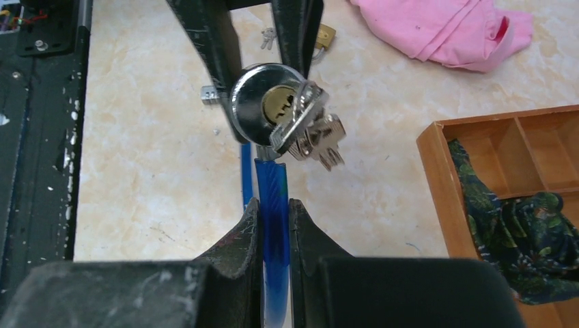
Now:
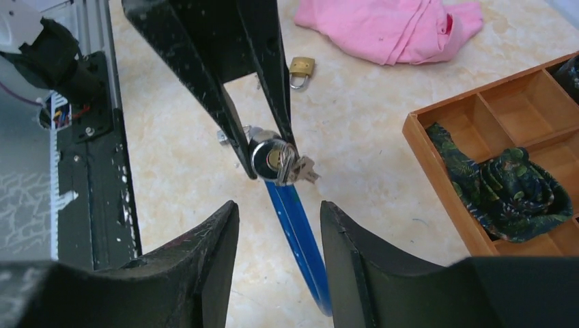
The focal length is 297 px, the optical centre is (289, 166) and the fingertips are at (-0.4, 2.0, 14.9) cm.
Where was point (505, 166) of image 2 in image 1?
[538, 213]
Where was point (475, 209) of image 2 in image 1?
[487, 253]
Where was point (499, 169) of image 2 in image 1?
[529, 214]
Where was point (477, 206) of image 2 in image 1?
[489, 249]
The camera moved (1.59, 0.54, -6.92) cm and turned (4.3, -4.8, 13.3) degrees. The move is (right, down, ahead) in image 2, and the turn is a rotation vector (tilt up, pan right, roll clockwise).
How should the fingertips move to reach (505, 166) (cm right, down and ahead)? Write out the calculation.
Match in image 1: (538, 213)
Lens distortion: small
With the camera's turn undone = (538, 213) rotated by (-4.3, 4.8, -13.3) degrees = (593, 173)
Disparity in x = 593 - 505 = 88 px
Pixels from centre = 593 - 289 = 304 px
Depth = (focal length × move right - pixels from centre × move ahead) / disparity = (297 × 1.59 - 304 × (-6.92)) / 88 = (472.23 - (-2103.68)) / 88 = 2575.91 / 88 = 29.3 cm
Right of the camera ≈ 21.7 cm
Down from the camera ≈ 0.0 cm
From the fingertips = (right, down, depth) - fingertips = (21.7, 0.0, 29.3) - (-0.4, 2.0, 14.9) = (22.1, -2.0, 14.4) cm
Between the fingers? no
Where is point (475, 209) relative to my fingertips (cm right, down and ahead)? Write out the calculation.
Match in image 1: (487, 253)
Lens distortion: small
With the camera's turn undone = (487, 253) rotated by (-4.3, 4.8, -13.3) degrees = (549, 229)
Disparity in x = 549 - 475 = 74 px
Pixels from centre = 549 - 289 = 260 px
Depth = (focal length × move right - pixels from centre × move ahead) / disparity = (297 × 1.59 - 260 × (-6.92)) / 74 = (472.23 - (-1799.2)) / 74 = 2271.43 / 74 = 30.7 cm
Right of the camera ≈ 19.5 cm
Down from the camera ≈ 4.5 cm
From the fingertips = (right, down, depth) - fingertips = (19.5, 4.5, 30.7) - (-0.4, 2.0, 14.9) = (19.9, 2.5, 15.8) cm
Between the fingers? no
